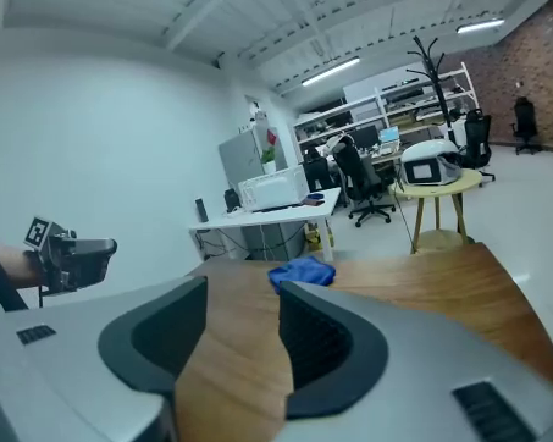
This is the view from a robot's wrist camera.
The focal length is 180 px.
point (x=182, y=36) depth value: 116.1 cm
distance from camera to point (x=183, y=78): 149.3 cm
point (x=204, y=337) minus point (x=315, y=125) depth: -362.6 cm
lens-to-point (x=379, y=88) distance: 351.9 cm
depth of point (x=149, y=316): 6.3 cm
